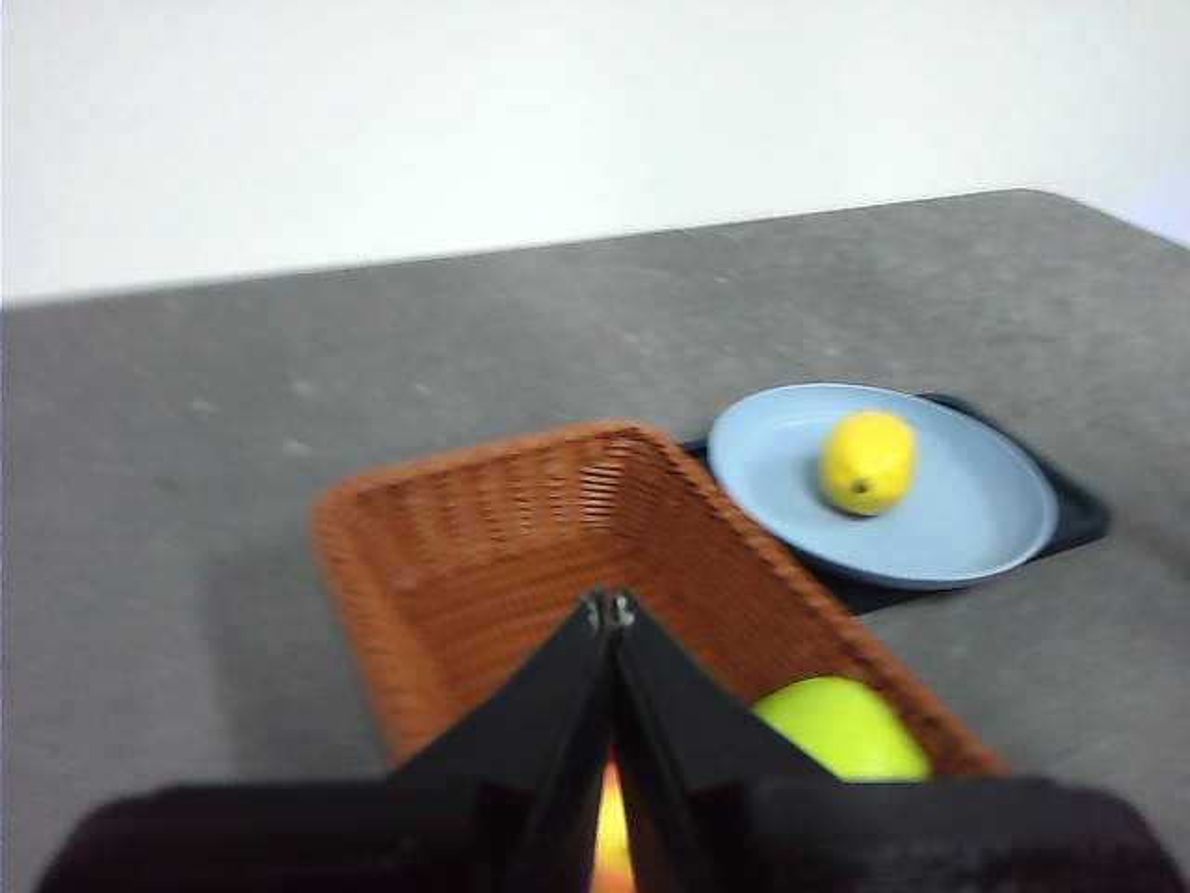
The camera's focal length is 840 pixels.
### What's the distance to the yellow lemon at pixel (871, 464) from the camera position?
Approx. 48.6 cm.

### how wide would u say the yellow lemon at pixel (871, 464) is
Approx. 5.4 cm.

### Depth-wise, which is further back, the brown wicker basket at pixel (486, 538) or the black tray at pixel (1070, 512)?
The black tray.

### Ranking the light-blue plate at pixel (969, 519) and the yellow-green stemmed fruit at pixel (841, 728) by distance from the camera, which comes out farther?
The light-blue plate.

